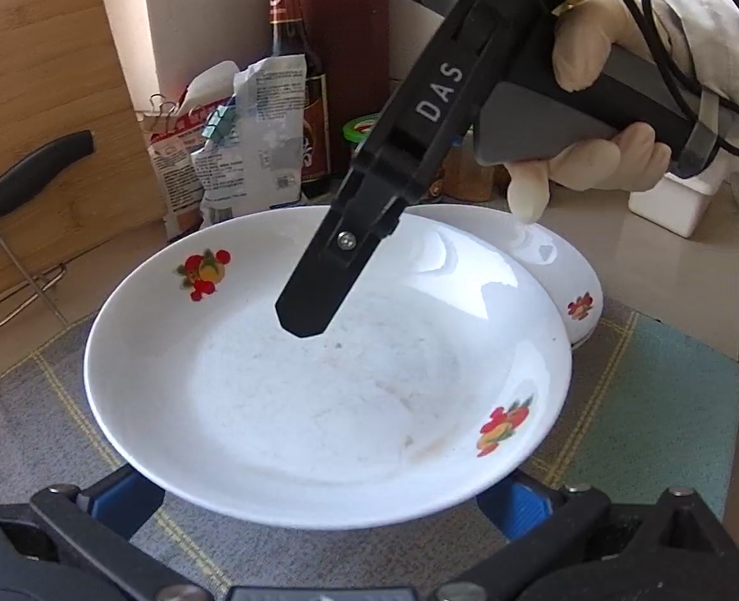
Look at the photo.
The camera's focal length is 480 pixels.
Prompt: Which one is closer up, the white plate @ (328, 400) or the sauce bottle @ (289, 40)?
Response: The white plate.

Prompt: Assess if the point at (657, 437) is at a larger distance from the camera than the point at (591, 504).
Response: Yes.

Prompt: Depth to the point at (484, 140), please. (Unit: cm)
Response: Roughly 18.4 centimetres.

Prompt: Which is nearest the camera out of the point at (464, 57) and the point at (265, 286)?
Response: The point at (464, 57).

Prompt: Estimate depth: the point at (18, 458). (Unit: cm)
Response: Roughly 21.5 centimetres.

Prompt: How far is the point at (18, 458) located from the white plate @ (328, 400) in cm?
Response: Roughly 20.5 centimetres.

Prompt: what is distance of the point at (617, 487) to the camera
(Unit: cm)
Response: Roughly 21.4 centimetres.

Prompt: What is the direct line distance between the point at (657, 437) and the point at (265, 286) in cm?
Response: Roughly 23.8 centimetres.

